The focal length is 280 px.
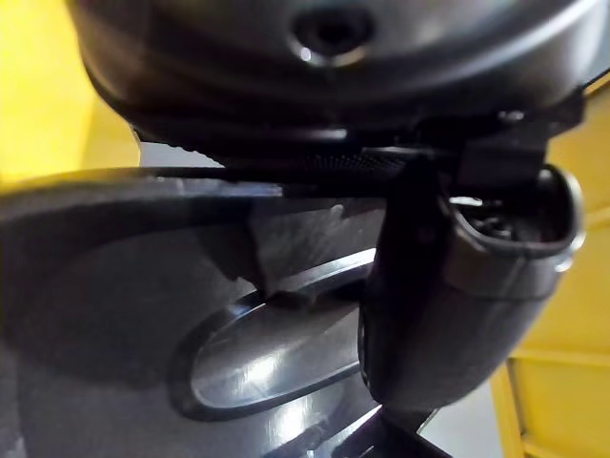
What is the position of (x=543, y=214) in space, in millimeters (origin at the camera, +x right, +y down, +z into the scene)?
(42, -6, 53)

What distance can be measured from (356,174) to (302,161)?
0.046 feet

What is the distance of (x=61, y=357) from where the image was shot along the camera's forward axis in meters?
0.063

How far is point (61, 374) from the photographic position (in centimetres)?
6.4

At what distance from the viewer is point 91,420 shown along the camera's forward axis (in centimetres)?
7.1

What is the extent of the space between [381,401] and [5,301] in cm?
9.2

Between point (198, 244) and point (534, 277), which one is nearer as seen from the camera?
point (534, 277)

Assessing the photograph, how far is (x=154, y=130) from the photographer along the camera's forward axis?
59 millimetres

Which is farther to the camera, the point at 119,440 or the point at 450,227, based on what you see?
the point at 119,440

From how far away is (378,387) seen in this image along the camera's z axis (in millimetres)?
83

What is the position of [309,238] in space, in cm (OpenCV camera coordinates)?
(-0.2, -0.2, 8.3)

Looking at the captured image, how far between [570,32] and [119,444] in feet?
0.430

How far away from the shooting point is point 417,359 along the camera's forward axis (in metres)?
0.070

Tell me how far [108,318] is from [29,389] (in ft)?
0.068

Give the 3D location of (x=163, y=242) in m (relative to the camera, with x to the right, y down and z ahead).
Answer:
(-0.035, -0.001, 0.065)

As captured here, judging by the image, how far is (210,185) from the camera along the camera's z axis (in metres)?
0.062

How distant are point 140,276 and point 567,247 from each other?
0.278ft

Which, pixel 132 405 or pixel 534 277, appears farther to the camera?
pixel 132 405

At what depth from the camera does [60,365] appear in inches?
2.51

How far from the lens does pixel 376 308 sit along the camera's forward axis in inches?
2.92

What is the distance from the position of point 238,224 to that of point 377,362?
0.053 meters
